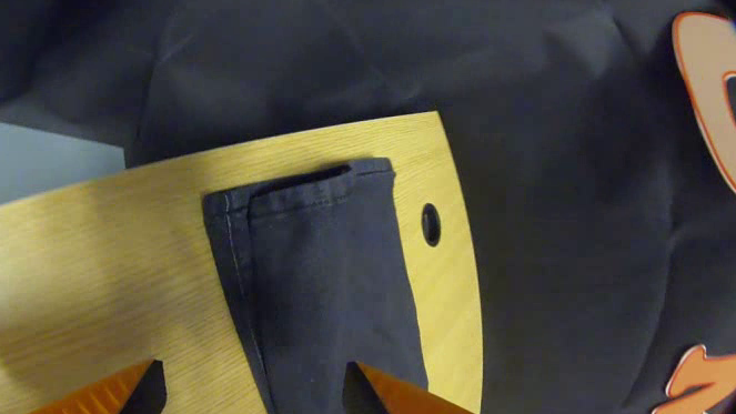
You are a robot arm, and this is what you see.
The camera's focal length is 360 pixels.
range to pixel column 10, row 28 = 230mm
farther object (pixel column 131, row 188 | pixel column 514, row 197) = pixel column 514, row 197
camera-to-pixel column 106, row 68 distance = 441mm
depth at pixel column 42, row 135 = 505mm
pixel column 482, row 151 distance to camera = 477mm
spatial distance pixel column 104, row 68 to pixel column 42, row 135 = 271mm
